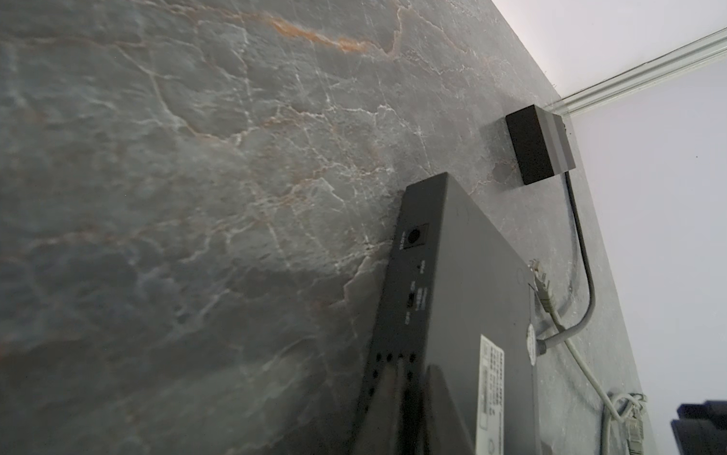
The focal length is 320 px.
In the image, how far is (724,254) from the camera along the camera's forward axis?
51.2 cm

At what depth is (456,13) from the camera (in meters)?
0.259

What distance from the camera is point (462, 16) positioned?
0.877ft

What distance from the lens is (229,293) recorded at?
0.093m

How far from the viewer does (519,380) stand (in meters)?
0.148

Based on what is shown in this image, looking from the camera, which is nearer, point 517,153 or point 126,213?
point 126,213

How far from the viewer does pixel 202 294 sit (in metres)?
0.089

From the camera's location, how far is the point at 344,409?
0.363 ft

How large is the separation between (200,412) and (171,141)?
0.062m

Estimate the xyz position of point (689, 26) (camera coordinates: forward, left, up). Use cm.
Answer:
(47.4, -57.2, 33.0)

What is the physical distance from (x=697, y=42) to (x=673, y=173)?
0.772 ft

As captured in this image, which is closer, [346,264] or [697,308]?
[346,264]

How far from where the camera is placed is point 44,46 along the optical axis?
77 mm

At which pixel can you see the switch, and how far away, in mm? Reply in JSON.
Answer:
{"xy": [465, 292], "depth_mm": 128}

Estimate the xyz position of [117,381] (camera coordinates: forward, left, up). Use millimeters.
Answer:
(76, 49, -28)

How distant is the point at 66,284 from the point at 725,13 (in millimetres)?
847

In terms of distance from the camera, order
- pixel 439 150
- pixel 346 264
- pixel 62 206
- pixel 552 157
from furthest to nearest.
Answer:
pixel 552 157
pixel 439 150
pixel 346 264
pixel 62 206

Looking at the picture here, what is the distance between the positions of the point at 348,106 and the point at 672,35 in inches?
28.36
